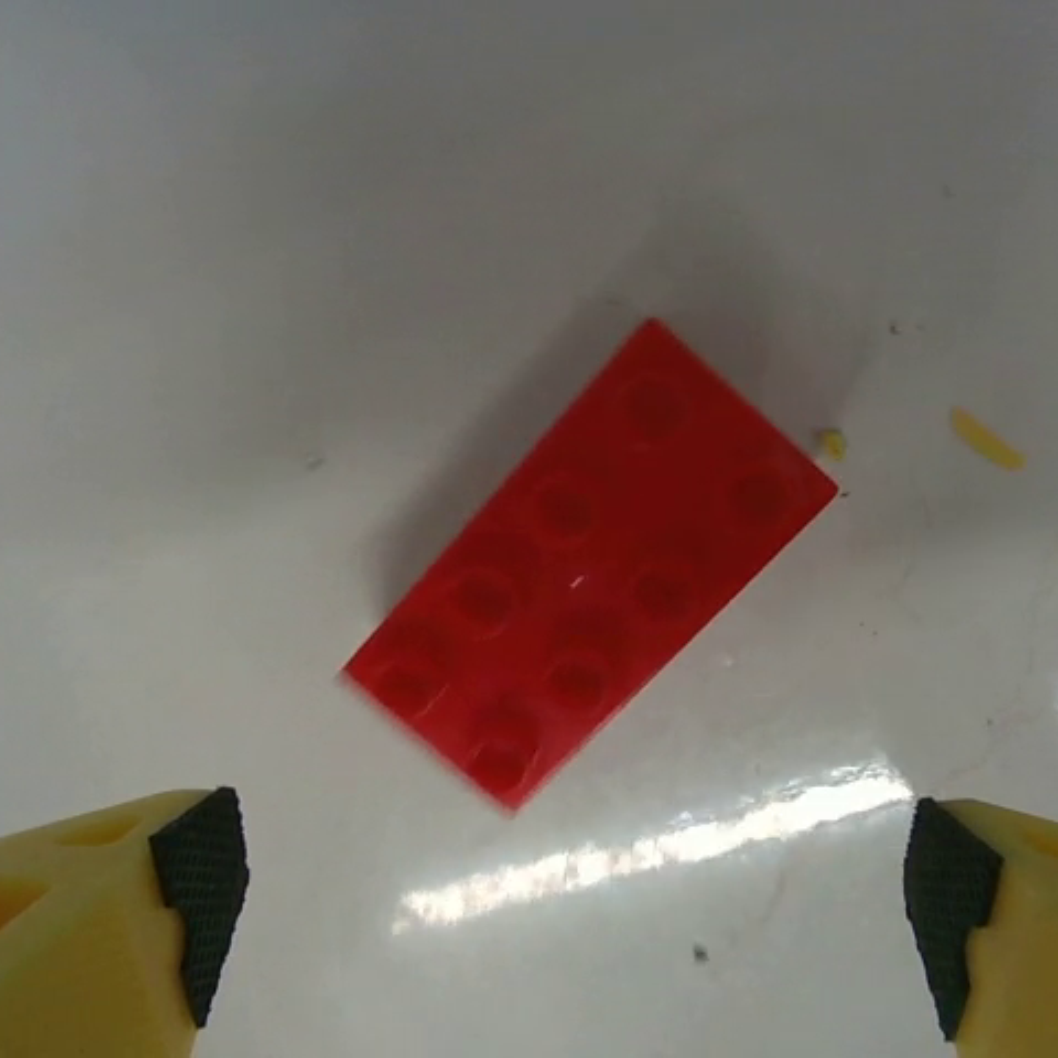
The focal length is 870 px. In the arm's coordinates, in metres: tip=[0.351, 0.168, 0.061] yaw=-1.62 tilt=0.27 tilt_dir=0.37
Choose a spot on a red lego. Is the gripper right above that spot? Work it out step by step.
Red lego: pixel (660, 494)
Going straight down, the gripper lands at: (595, 743)
Offset right in the image ≈ 0.008 m
Offset up in the image ≈ 0.034 m
Image right, in the arm's axes = (cos(yaw), sin(yaw)) = (cos(-1.62), sin(-1.62)) = (-0.049, -0.999)
Image up, in the arm's axes = (-sin(yaw), cos(yaw)) = (0.999, -0.049)
Move = offset right × image right + offset up × image up = 0.008 × (-0.049, -0.999) + 0.034 × (0.999, -0.049) = (0.034, -0.010) m
Goal = tip + move = (0.351, 0.168) + (0.034, -0.010) = (0.385, 0.158) m
Distance to move = √(0.034² + (-0.010)²) = 0.035 m
Lined up (within 0.02 m)? 0.035 ≥ 0.02, so no
